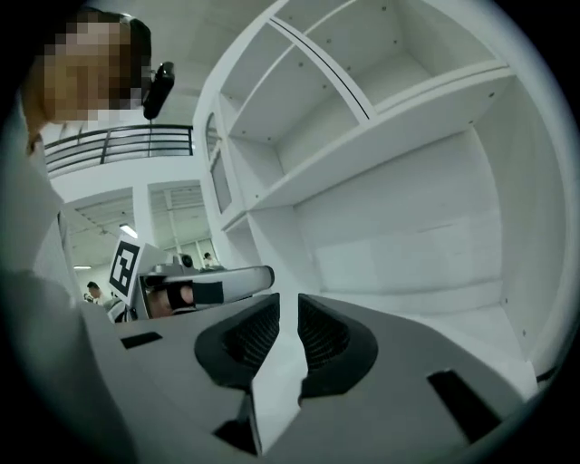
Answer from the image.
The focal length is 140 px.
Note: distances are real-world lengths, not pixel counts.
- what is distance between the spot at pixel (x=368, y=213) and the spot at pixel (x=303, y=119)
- 17.8 inches
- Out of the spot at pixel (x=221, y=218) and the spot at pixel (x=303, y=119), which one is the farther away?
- The spot at pixel (x=221, y=218)
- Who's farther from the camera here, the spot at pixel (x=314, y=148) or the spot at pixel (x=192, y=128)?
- The spot at pixel (x=192, y=128)
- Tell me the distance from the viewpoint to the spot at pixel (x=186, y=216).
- 106.0 inches
